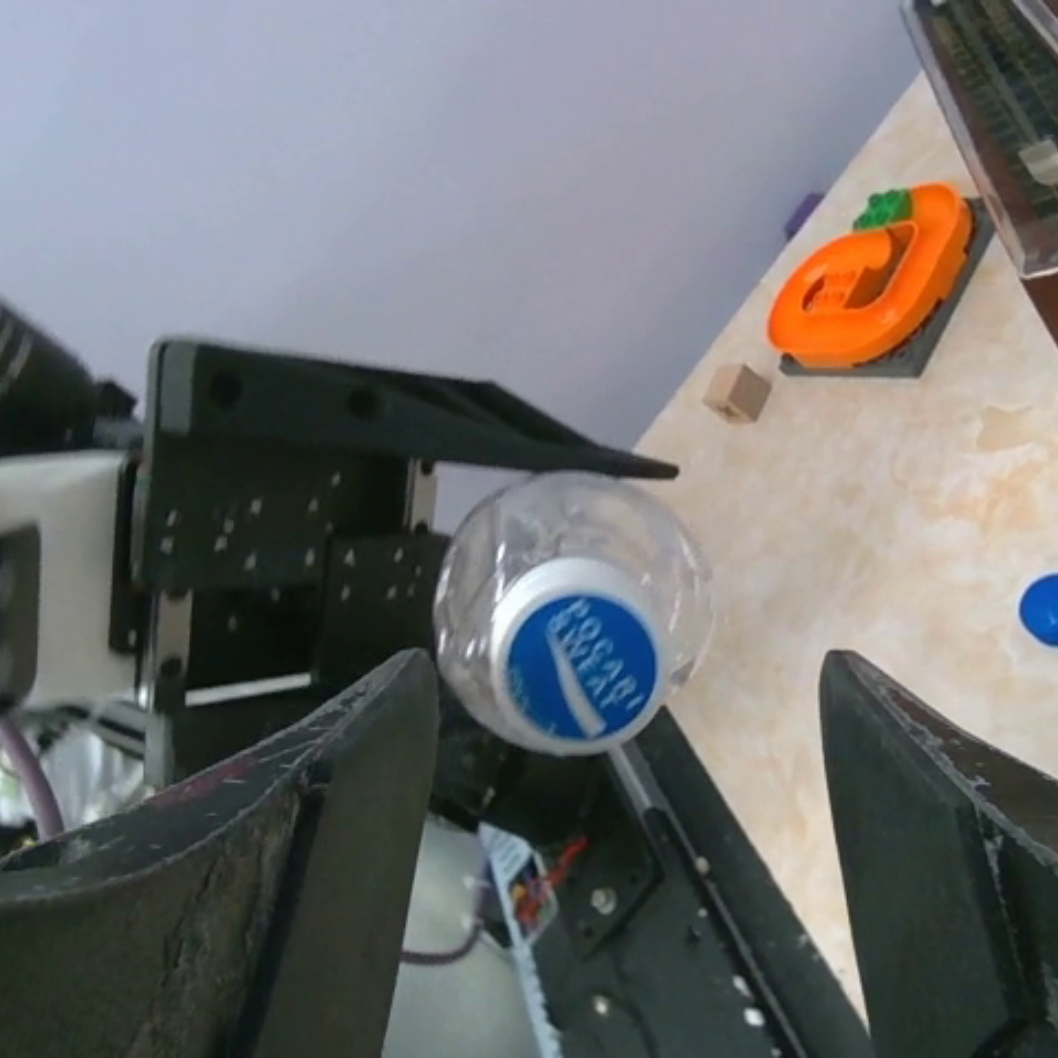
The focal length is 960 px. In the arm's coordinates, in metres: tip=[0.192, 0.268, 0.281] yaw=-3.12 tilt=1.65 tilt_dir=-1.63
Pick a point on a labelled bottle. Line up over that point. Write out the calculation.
Labelled bottle: at (574, 607)
Where the gripper would land: (661, 686)
Offset right in the picture ≈ -0.005 m
Offset up in the picture ≈ 0.010 m
Picture right, in the arm's axes = (cos(yaw), sin(yaw)) = (cos(-3.12), sin(-3.12)) = (-1.000, -0.022)
Picture up, in the arm's axes = (-sin(yaw), cos(yaw)) = (0.022, -1.000)
Move = offset right × picture right + offset up × picture up = -0.005 × (-1.000, -0.022) + 0.010 × (0.022, -1.000) = (0.005, -0.010) m
New position = tip + move = (0.192, 0.268) + (0.005, -0.010) = (0.197, 0.258) m
Length of the move = √(0.005² + (-0.010)²) = 0.011 m
Lined up before the move (within 0.02 m)? 0.011 < 0.02, so yes
